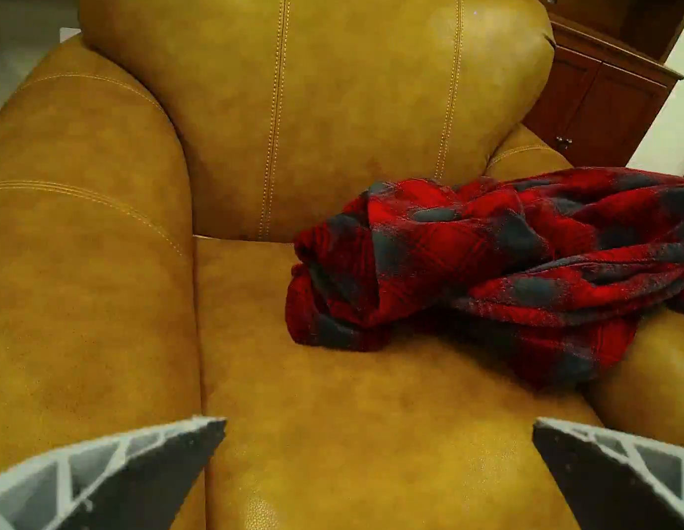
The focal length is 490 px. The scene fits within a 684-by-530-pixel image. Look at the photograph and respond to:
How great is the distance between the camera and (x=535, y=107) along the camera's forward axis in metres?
1.718

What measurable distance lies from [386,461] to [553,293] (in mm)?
264

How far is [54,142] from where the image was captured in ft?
1.593

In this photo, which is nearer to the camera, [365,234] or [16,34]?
[365,234]

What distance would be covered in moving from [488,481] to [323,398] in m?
0.196

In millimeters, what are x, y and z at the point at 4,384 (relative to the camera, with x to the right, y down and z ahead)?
(-203, 69, 273)

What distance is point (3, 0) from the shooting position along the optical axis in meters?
1.348

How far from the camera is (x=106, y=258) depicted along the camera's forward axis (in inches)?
15.69

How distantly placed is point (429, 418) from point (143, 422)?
1.022 feet

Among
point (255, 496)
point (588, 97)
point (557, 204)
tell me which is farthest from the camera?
point (588, 97)

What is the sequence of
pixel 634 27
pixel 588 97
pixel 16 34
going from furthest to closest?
pixel 634 27 > pixel 588 97 > pixel 16 34

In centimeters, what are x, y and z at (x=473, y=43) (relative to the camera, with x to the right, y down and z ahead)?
(21.6, -37.0, 78.2)

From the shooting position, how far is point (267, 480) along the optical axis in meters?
0.425

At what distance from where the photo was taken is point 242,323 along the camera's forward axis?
560 mm

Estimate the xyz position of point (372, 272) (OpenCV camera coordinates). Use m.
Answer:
(0.034, 0.007, 0.537)

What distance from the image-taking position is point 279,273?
0.646 metres

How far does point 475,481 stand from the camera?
475 millimetres

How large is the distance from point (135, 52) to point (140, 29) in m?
0.034

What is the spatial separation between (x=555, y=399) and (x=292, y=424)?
13.65 inches

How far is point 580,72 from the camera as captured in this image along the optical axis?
165.7 centimetres

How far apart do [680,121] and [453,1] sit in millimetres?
2541

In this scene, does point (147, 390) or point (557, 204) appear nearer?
point (147, 390)

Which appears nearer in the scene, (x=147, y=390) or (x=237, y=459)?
(x=147, y=390)
